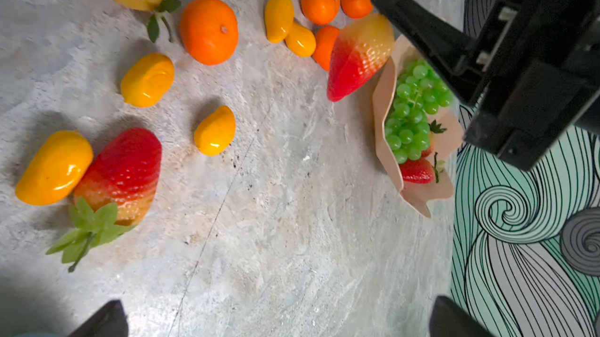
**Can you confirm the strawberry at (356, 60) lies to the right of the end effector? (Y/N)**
Y

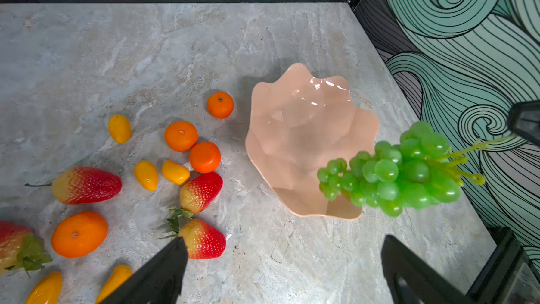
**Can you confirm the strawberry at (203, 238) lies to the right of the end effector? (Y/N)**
N

